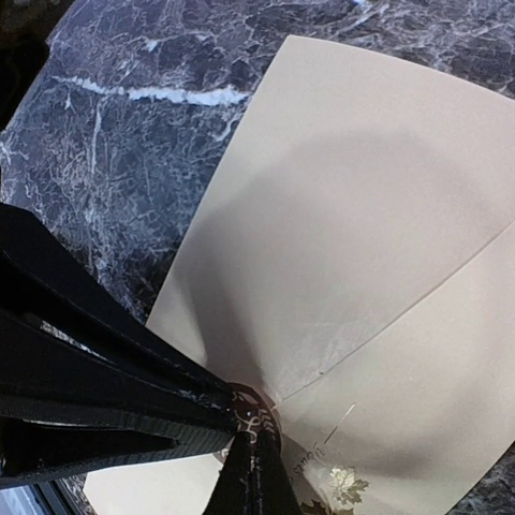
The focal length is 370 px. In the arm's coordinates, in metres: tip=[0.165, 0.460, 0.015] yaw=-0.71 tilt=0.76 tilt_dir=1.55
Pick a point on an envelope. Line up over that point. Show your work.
Envelope: at (386, 267)
Spot straight below the gripper: (260, 441)
Error right in the picture ≈ 0.036 m
Error up in the picture ≈ 0.048 m
Picture right, in the arm's axes = (cos(yaw), sin(yaw)) = (cos(-0.71), sin(-0.71)) = (0.758, -0.652)
Picture up, in the arm's axes = (-sin(yaw), cos(yaw)) = (0.652, 0.758)
Move = error right * picture right + error up * picture up = 0.036 * (0.758, -0.652) + 0.048 * (0.652, 0.758) = (0.059, 0.013) m
Target = tip + move = (0.165, 0.460) + (0.059, 0.013) = (0.224, 0.473) m
Length of the move = sqrt(0.059^2 + 0.013^2) = 0.060 m
Lined up before moving (within 0.02 m)? 0.060 >= 0.02, so no
